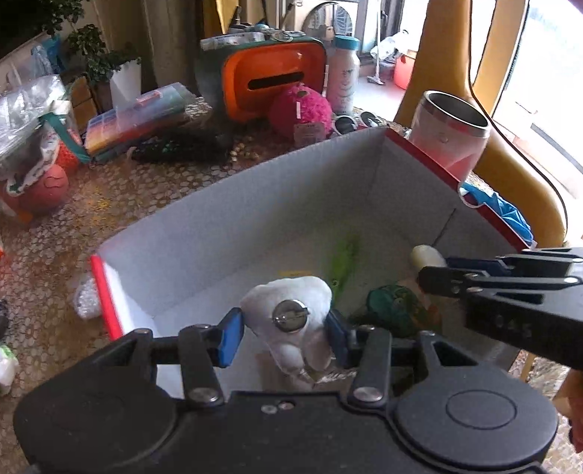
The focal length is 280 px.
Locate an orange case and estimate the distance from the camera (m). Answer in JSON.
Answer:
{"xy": [270, 78], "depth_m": 0.378}

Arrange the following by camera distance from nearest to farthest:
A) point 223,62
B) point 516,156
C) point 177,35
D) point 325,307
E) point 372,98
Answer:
point 325,307
point 223,62
point 516,156
point 177,35
point 372,98

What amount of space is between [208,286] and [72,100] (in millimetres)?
1480

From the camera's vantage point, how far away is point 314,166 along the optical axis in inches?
9.13

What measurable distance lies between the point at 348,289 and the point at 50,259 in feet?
1.24

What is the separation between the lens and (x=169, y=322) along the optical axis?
230 mm

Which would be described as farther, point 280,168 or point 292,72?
point 292,72

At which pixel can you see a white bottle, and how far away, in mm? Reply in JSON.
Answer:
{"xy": [343, 73], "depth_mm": 383}

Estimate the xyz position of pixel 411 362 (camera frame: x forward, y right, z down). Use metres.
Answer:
(0.082, 0.041, 0.042)

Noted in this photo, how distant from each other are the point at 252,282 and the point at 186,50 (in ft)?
4.91

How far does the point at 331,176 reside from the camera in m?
0.25

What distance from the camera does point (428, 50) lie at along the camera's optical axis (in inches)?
21.51

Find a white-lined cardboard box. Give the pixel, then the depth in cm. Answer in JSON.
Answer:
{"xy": [256, 204], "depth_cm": 22.1}

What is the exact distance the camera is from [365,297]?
0.26 meters

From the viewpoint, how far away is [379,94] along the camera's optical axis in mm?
1851

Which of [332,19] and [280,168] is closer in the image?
[280,168]

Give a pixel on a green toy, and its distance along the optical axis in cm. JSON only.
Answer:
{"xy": [343, 264], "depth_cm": 26.2}

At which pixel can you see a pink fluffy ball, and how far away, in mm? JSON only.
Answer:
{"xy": [301, 110], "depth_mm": 359}

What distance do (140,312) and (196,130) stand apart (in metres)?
0.29

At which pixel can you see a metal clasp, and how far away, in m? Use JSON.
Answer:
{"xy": [289, 308], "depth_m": 0.137}

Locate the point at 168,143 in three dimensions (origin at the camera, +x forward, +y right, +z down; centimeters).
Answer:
(38.3, -18.9, -14.6)

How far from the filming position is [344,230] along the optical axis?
30.0 cm

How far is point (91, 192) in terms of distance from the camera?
13.49 inches
